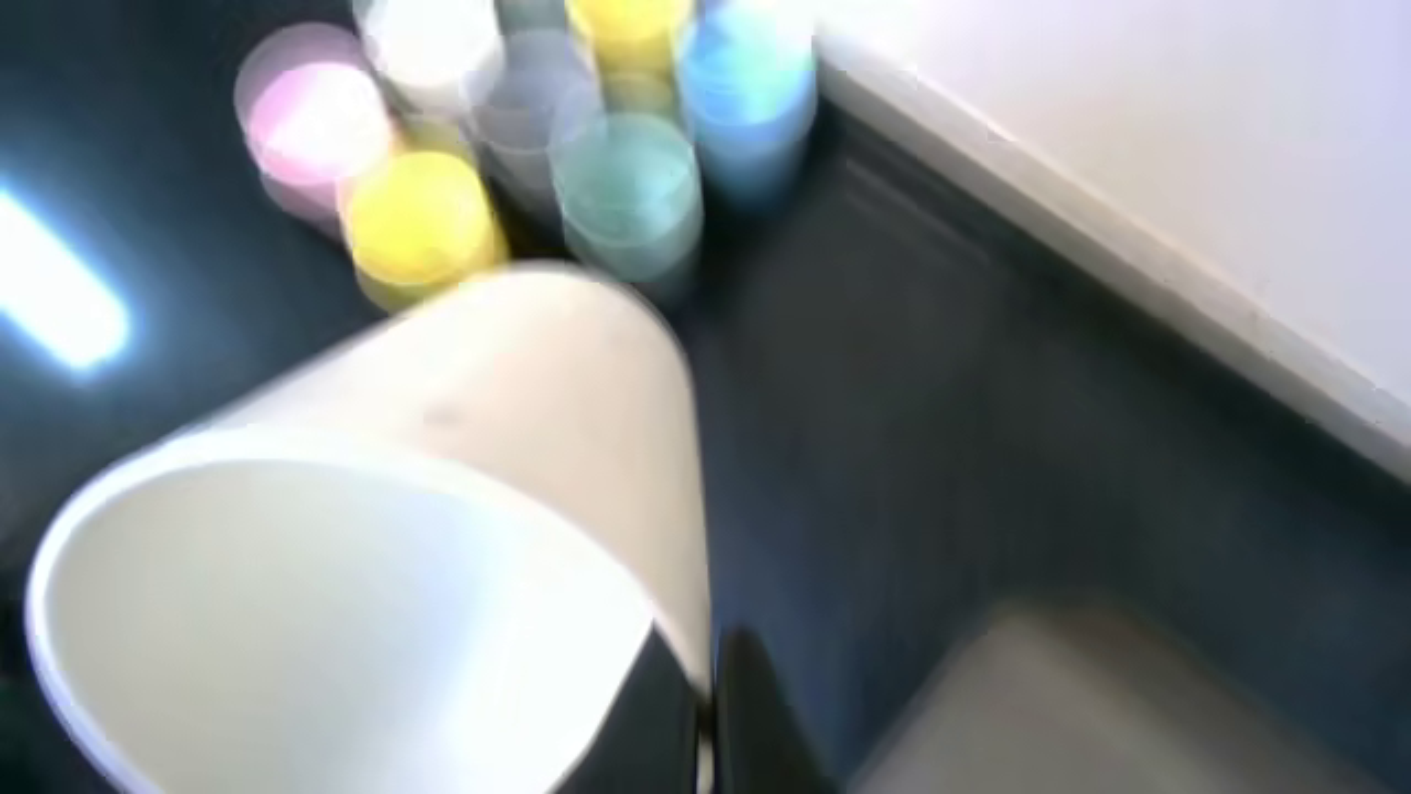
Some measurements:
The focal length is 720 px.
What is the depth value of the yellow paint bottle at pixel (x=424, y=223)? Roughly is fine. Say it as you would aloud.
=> Thirty-six centimetres
